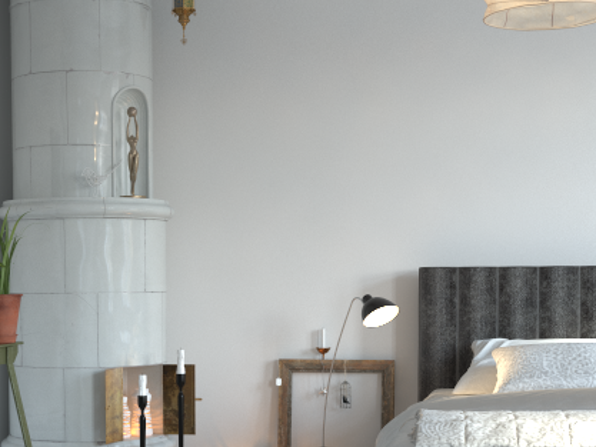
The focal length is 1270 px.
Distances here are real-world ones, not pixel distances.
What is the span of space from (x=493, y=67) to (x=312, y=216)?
1018 millimetres

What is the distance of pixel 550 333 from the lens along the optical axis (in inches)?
217

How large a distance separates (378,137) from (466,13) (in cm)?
65

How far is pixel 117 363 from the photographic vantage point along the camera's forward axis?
208 inches

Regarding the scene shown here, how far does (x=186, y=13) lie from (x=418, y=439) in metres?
2.70

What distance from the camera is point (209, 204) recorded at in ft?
19.5

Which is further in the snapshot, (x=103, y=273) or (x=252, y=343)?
(x=252, y=343)

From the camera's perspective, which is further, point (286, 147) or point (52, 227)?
point (286, 147)

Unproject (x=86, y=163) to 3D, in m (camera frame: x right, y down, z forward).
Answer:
(-0.89, -0.25, 5.33)

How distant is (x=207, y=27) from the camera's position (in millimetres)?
5984

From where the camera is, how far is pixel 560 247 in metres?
5.68

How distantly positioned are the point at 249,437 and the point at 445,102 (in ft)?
5.77

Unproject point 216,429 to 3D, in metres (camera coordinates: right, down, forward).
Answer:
(-0.38, 0.97, 5.90)

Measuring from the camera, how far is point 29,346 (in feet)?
17.4

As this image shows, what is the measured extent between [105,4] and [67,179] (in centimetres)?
74

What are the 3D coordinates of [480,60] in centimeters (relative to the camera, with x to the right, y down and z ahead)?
(79, -70, 577)

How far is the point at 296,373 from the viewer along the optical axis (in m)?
5.85

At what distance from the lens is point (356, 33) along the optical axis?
587 cm

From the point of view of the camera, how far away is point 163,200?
18.1 feet

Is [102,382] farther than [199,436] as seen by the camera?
No

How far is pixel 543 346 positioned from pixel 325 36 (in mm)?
1805
